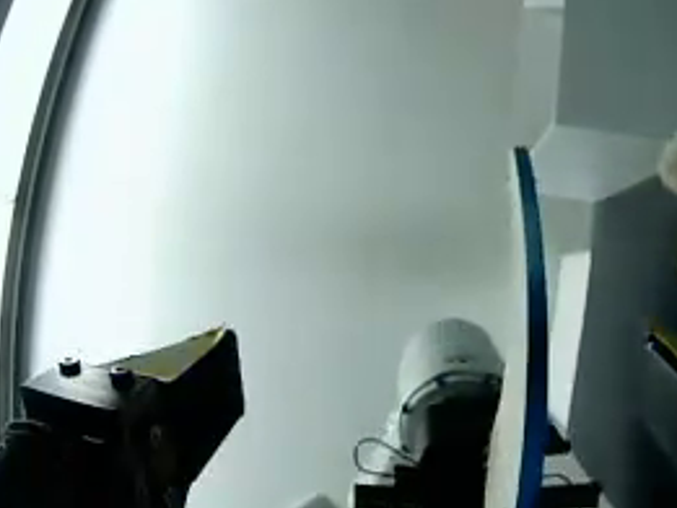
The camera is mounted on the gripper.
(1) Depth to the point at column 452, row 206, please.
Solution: Approximately 162cm
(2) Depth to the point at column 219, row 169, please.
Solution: Approximately 176cm
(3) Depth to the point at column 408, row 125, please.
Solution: Approximately 164cm
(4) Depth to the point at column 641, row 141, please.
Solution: Approximately 38cm
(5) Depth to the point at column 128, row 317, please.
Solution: Approximately 181cm
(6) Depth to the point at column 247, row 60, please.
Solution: Approximately 175cm
